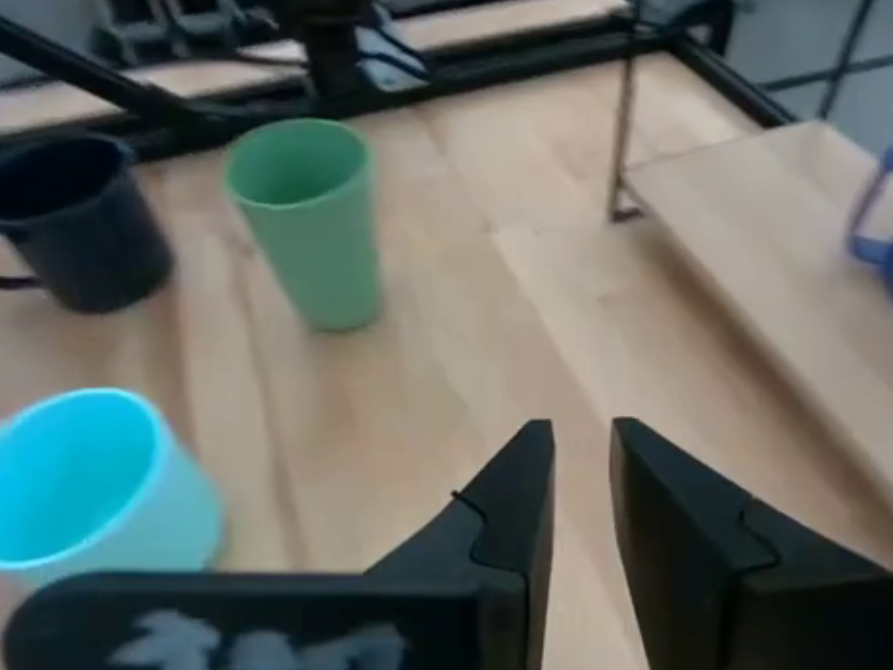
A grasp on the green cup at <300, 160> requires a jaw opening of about 70 mm.
